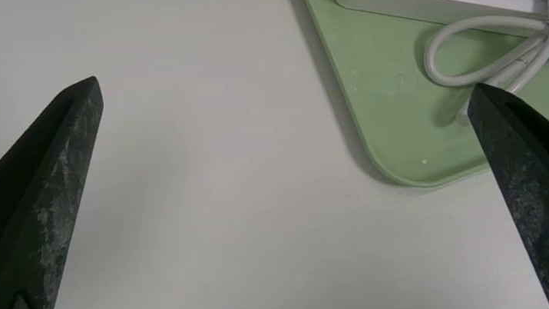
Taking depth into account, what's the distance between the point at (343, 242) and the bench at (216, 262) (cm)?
7.4
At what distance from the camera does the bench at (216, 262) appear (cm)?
28.5
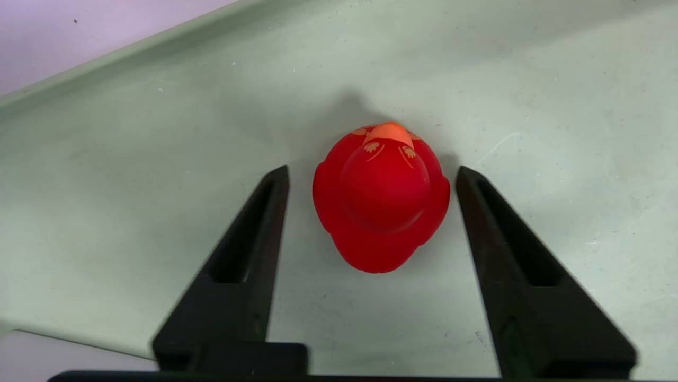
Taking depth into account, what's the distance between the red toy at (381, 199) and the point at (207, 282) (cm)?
4.8
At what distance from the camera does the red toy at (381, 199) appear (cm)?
9.4
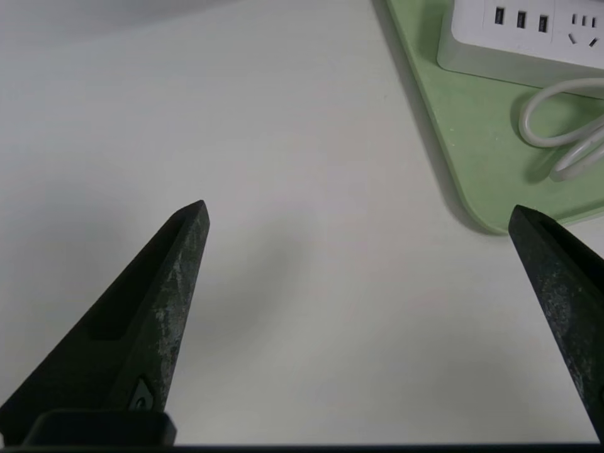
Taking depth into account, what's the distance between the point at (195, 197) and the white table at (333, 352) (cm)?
13.1
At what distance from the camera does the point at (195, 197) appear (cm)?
26.7
